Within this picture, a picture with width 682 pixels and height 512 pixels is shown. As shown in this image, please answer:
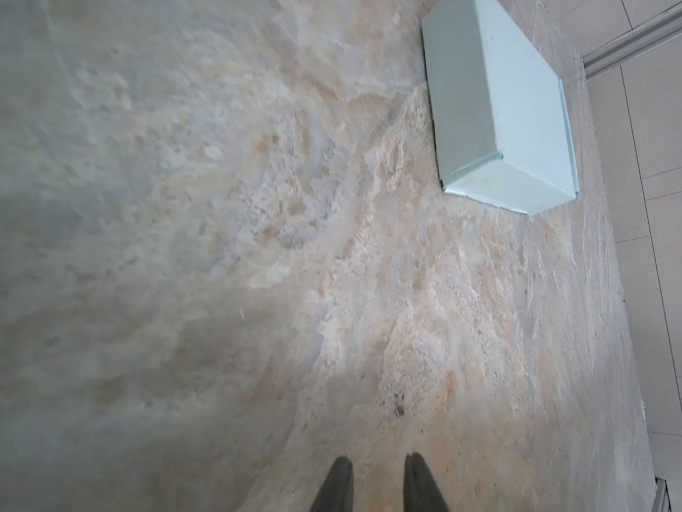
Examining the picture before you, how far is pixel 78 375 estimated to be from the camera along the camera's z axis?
9.2 centimetres

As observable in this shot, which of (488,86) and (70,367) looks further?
(488,86)

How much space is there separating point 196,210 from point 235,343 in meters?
0.044

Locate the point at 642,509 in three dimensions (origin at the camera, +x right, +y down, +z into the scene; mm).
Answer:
(439, 343, 412)

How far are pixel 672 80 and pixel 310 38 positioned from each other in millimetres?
715

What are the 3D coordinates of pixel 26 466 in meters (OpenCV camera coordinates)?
(-0.073, 0.046, 0.083)

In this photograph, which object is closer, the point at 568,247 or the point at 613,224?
the point at 568,247

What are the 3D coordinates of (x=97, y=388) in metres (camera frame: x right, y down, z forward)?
(-0.063, 0.033, 0.093)

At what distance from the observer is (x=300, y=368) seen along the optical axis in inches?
5.09

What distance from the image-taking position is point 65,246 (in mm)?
96

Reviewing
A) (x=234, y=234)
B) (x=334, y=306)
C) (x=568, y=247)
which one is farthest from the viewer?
(x=568, y=247)

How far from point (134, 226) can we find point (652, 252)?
765 mm

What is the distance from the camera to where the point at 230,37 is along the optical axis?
13.9cm

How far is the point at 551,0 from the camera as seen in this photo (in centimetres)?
48.2

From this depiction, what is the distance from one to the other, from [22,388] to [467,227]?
0.222 meters

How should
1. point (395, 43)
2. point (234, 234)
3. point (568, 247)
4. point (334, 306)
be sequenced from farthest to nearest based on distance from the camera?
point (568, 247)
point (395, 43)
point (334, 306)
point (234, 234)

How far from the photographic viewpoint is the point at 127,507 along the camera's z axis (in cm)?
9.1

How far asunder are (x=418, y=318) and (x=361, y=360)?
0.046 metres

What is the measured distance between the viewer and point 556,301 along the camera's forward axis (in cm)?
31.6

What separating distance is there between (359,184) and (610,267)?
0.536 meters

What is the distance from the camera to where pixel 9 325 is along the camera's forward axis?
87mm

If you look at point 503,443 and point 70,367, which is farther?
point 503,443

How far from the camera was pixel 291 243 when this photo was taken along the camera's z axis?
0.137 m
